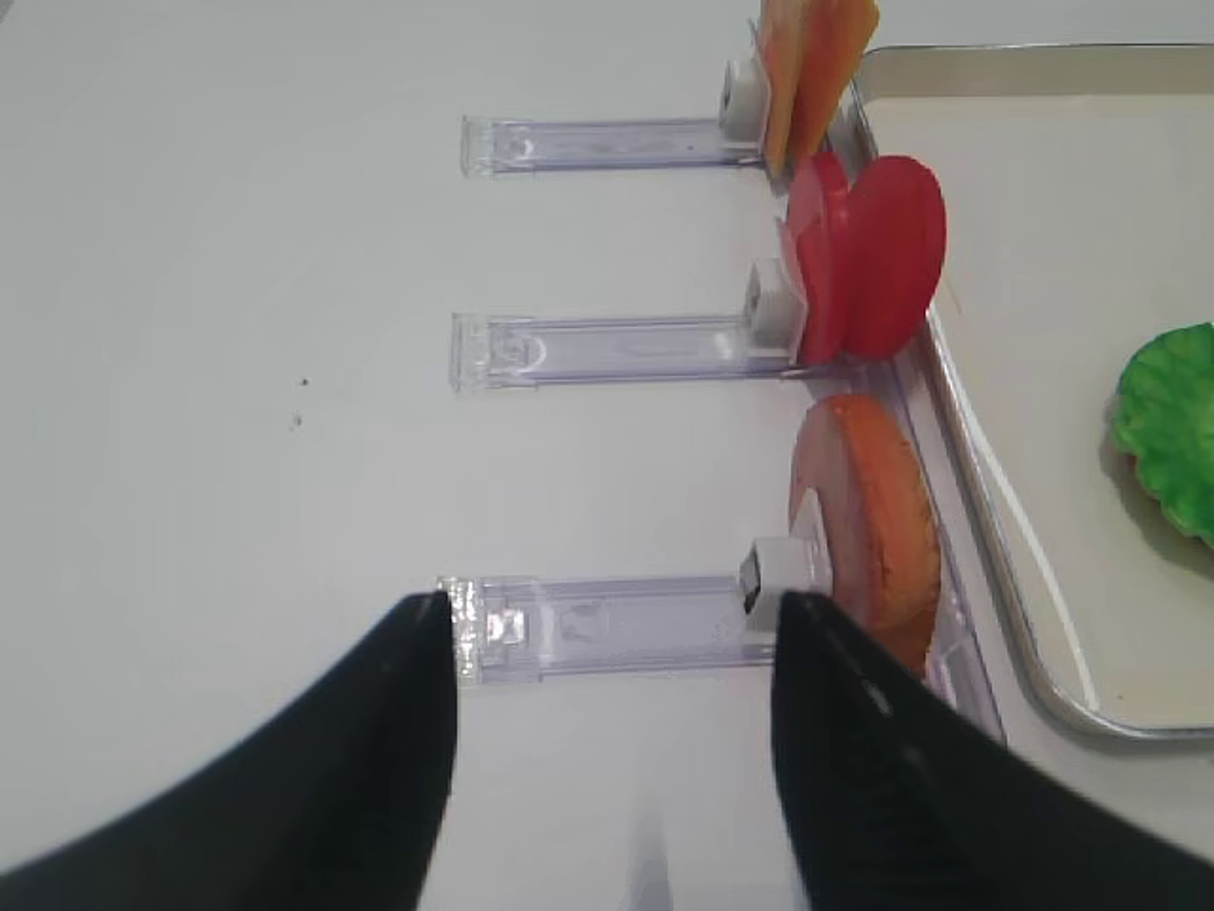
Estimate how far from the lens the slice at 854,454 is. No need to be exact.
Around 10 in.
